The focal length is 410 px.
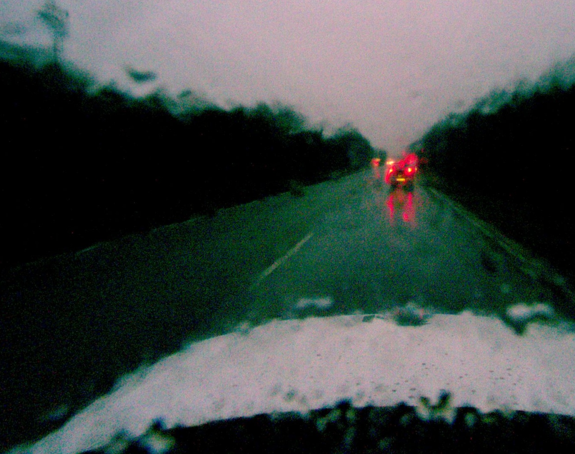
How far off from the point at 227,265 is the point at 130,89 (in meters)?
18.9

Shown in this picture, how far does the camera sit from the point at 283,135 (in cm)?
3800

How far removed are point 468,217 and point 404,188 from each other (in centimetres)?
1329

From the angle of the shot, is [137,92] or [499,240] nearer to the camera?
[499,240]

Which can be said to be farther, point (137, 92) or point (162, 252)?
point (137, 92)

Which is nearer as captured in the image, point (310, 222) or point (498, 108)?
point (310, 222)

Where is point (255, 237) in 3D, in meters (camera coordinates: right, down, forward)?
(-0.58, 0.19, 8.81)

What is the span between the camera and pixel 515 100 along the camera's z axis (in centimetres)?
2458

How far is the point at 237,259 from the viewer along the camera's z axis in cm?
706

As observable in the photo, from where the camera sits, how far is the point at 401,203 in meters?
23.5

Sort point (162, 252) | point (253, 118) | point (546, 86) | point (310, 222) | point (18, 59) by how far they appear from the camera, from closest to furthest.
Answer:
point (162, 252) < point (310, 222) < point (18, 59) < point (546, 86) < point (253, 118)

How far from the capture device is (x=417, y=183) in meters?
23.1

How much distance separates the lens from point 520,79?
24.4 m

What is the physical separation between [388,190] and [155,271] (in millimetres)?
18820

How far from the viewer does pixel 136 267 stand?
6854mm

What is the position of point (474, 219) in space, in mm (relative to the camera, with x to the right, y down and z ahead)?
(4919, -110, 10051)

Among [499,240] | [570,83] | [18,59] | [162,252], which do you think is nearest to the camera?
[499,240]

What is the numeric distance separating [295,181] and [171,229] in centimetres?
2559

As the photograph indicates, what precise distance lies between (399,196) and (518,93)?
39.2ft

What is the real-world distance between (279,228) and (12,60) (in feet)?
33.2

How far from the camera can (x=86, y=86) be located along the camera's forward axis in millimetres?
19432

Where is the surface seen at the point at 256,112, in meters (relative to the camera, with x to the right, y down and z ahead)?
(-2.26, -8.70, 31.74)

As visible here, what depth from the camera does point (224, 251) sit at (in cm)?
776
